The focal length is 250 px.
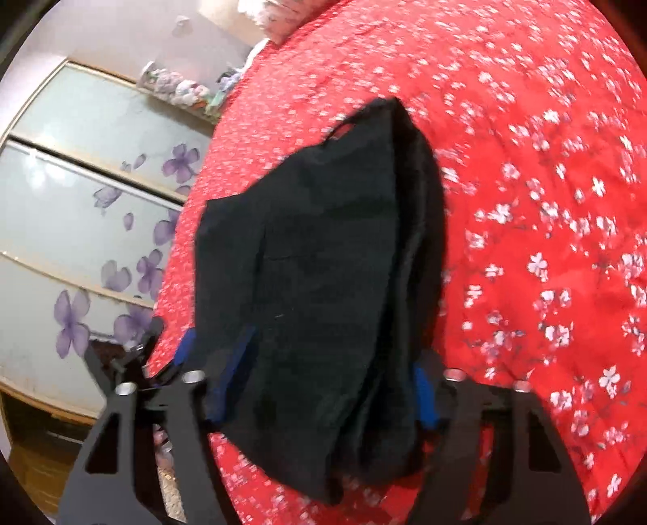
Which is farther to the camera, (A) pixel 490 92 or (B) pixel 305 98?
(B) pixel 305 98

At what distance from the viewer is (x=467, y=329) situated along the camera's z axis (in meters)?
0.10

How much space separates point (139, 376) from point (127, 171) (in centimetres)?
181.5

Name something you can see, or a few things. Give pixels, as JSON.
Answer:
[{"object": "bedspread", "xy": [545, 201]}]

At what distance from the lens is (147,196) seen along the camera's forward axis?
1.42 m

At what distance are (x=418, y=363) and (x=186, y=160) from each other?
2.12 metres

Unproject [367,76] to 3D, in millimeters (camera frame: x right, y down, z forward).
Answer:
(51, -215, 226)

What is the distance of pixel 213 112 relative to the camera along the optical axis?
4.892ft

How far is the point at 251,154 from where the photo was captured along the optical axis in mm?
414

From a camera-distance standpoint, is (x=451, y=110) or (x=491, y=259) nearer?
(x=491, y=259)

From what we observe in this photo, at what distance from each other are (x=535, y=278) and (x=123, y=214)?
6.308 ft

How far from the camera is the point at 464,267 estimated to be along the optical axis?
0.11m

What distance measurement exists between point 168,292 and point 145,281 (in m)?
1.12

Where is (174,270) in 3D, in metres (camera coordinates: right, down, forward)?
(-0.400, 0.020, 0.586)

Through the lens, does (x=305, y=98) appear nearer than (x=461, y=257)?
No

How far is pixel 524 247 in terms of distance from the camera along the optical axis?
3.45 inches

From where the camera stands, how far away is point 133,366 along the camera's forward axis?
0.599 feet

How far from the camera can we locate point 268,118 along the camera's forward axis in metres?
0.42
